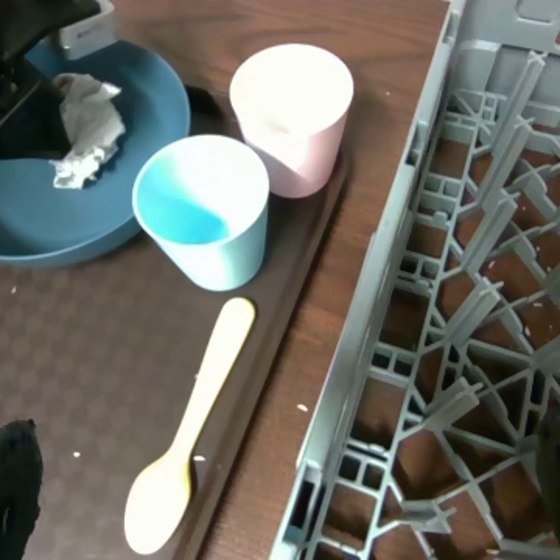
would 6cm of forward travel leave the gripper short of the spoon at (161, 489)
yep

Which vertical way does the arm shift, in its camera's picture, to aim straight at the spoon at (161, 489)?
Direction: down.

Does reaching the spoon at (161, 489) mean moving the hand left or right?
Left, judging by the image.

